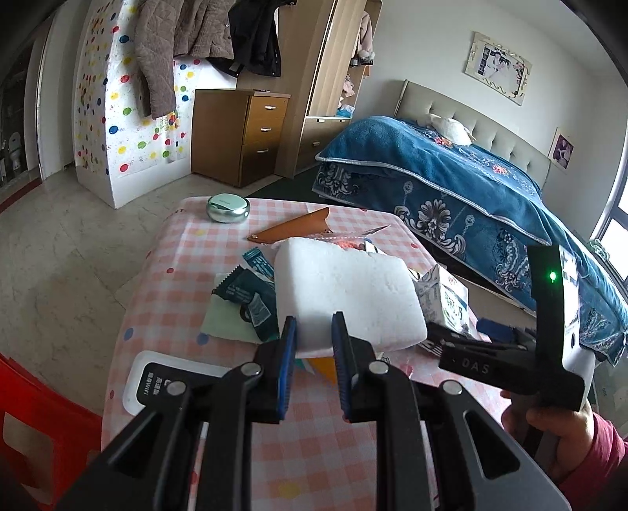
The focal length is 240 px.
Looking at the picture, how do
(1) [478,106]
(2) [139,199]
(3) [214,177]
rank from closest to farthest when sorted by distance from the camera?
(2) [139,199]
(3) [214,177]
(1) [478,106]

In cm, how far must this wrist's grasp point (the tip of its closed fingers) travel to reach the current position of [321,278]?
2.8

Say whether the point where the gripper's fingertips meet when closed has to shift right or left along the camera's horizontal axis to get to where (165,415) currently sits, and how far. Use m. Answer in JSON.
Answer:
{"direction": "left", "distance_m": 0.042}

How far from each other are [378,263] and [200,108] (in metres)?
1.545

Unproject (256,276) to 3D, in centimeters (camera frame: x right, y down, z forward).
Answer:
(-5.2, 1.0, 22.0)

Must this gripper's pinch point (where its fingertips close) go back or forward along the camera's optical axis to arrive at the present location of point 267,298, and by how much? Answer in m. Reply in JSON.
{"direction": "forward", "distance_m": 0.080}

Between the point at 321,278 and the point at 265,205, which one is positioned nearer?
the point at 321,278

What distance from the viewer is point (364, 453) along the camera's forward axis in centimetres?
14.4

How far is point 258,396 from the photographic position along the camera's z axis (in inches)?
2.63

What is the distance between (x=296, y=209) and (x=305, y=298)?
0.311 metres

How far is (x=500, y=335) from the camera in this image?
19.0 cm

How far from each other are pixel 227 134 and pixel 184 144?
0.326m

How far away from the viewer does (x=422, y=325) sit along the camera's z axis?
0.476ft

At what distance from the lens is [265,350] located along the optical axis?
0.090 m

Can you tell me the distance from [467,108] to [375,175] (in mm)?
2221

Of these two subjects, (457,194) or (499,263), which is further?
(499,263)

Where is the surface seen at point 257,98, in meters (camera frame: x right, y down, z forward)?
(-0.296, -0.894, 1.044)

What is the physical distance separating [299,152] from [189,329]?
155.9cm

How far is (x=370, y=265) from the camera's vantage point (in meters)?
0.156

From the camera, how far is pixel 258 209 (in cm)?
38.7

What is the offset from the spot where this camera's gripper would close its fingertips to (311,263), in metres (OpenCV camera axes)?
(0.000, -0.036, 0.007)

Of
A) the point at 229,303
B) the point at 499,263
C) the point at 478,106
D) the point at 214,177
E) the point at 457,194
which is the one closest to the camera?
the point at 229,303

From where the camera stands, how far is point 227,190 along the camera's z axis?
4.351 ft

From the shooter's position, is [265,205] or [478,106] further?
[478,106]

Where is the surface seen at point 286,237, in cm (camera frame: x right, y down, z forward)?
(-3.6, -3.8, 33.0)

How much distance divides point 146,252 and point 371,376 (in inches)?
40.48

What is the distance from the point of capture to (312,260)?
0.456 ft
